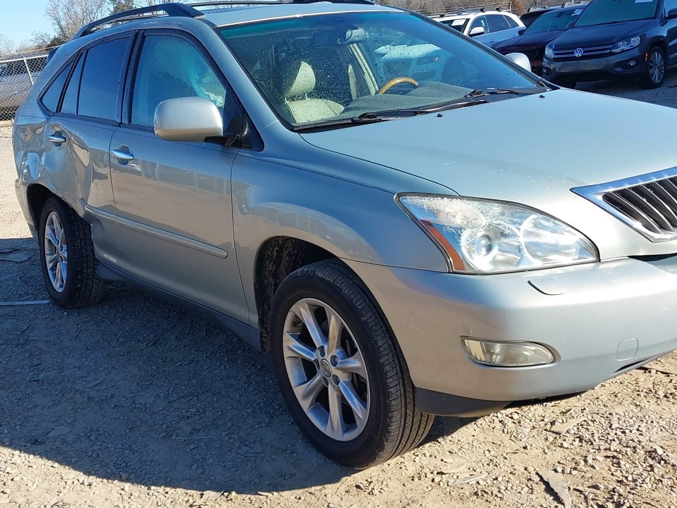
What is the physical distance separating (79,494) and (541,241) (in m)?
2.04

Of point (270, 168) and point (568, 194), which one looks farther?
point (270, 168)

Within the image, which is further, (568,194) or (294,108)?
(294,108)

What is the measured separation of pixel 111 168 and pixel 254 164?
1331mm

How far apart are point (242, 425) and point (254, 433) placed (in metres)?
0.10

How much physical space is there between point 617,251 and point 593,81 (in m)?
12.8

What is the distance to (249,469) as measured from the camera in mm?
3477

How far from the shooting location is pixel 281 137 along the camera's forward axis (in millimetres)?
3539

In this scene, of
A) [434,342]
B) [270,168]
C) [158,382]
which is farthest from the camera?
[158,382]

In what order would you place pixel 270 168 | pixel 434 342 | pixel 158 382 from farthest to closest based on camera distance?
pixel 158 382 > pixel 270 168 > pixel 434 342

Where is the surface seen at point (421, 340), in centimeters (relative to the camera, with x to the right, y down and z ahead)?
(28, 29, 291)

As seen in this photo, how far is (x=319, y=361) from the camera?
3360 millimetres

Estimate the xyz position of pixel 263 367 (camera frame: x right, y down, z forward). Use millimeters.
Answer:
(-390, 590, 4489)

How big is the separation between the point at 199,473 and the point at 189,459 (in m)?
0.13

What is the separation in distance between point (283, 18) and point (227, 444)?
207cm

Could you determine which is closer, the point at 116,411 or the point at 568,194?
the point at 568,194

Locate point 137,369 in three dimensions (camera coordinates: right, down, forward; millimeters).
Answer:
(-1081, 622, 4599)

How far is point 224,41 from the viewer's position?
4.00 metres

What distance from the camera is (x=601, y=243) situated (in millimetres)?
2878

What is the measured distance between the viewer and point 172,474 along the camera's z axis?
3490 millimetres

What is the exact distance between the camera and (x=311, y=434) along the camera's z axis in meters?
3.49

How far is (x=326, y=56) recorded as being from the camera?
13.3 feet

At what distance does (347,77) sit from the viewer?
401 centimetres
